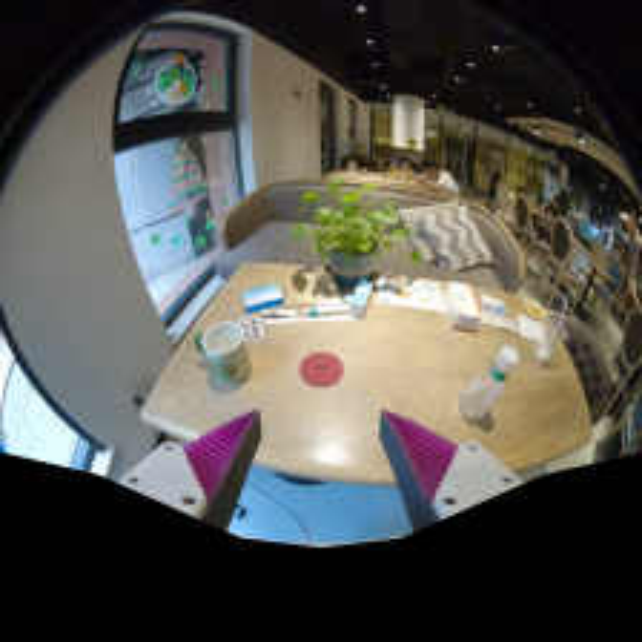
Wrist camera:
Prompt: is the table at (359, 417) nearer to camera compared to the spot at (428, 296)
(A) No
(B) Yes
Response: (B)

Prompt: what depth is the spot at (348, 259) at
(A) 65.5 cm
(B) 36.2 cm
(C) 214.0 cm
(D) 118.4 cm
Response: (A)

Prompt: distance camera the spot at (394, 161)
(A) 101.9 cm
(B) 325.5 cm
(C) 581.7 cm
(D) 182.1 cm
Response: (B)

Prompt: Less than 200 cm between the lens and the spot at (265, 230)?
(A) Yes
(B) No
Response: (A)

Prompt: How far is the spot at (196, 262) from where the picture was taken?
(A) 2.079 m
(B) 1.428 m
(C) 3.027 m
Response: (B)

